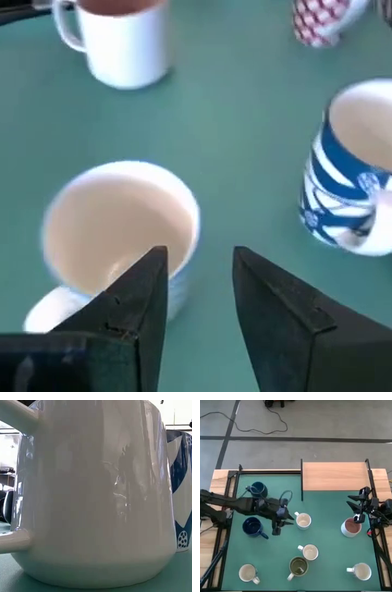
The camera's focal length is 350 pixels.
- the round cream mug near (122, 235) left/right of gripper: Left.
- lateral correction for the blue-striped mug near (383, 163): 116 mm to the right.
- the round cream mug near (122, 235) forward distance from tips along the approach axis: 117 mm.
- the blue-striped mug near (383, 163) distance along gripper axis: 104 mm.
